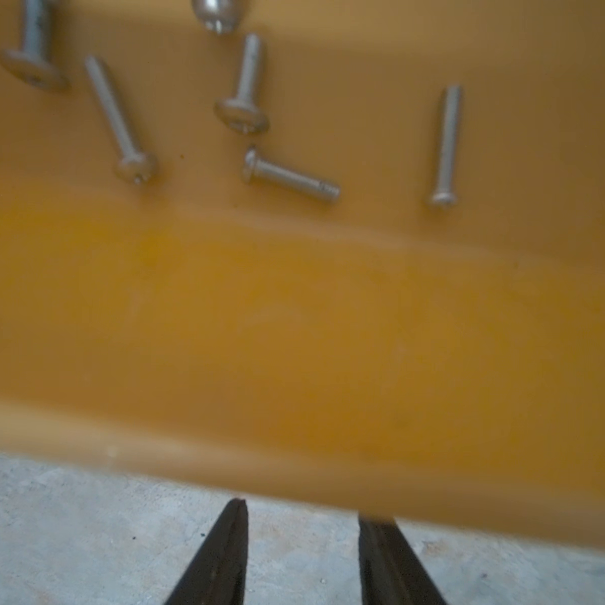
Seen from the hand camera, aiming at the screw at 137,165 calls for a shift up.
With respect to the fingers, the screw at 137,165 is located on the left.
For the fingertips to be even with the screw at 137,165, the arm must advance 2.3 centimeters.
